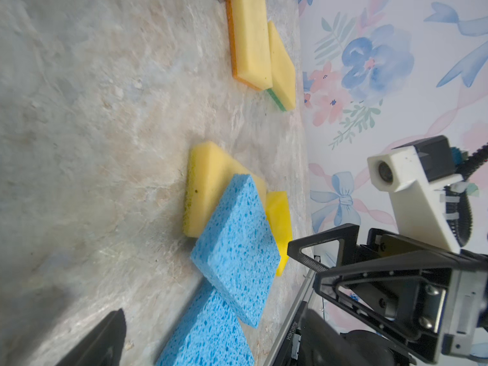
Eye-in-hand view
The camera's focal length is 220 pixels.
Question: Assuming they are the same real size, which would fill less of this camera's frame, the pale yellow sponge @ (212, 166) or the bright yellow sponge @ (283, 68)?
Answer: the bright yellow sponge

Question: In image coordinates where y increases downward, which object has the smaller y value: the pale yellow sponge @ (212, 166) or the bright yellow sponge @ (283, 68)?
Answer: the bright yellow sponge

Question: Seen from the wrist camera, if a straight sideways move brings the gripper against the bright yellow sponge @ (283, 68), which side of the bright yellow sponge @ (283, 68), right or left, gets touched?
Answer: left

